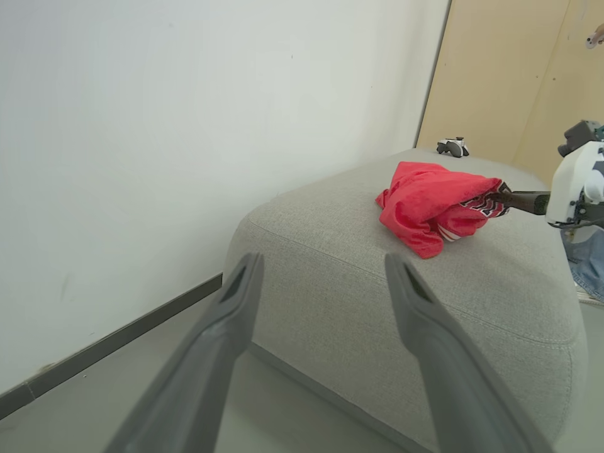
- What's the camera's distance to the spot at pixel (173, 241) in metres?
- 0.736m
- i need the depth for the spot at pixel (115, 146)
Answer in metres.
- 0.578m
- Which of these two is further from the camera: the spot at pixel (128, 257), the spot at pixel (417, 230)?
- the spot at pixel (128, 257)
